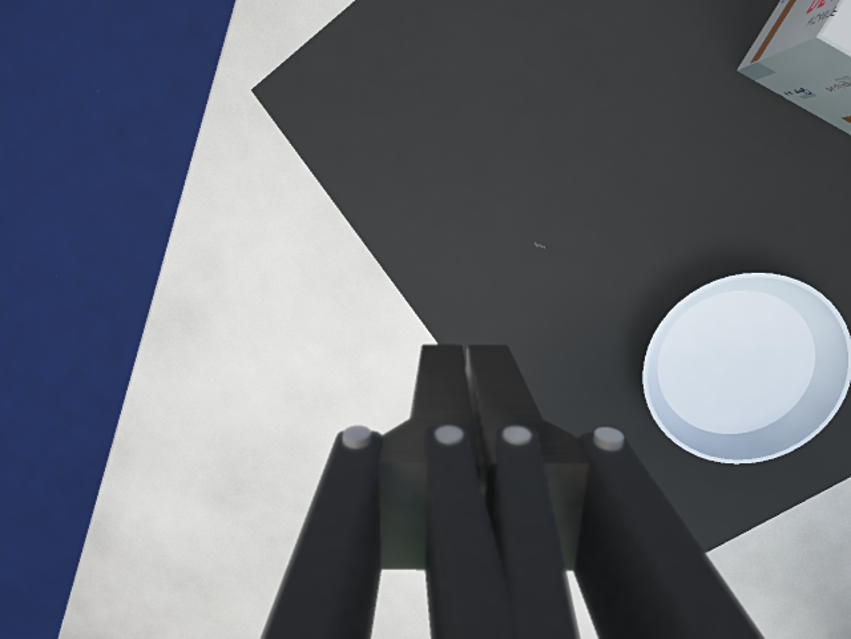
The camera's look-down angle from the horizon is 76°.
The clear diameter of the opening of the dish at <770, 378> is 8 centimeters.
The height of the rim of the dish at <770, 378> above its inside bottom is 1 centimeter.
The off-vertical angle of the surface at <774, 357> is 90°.
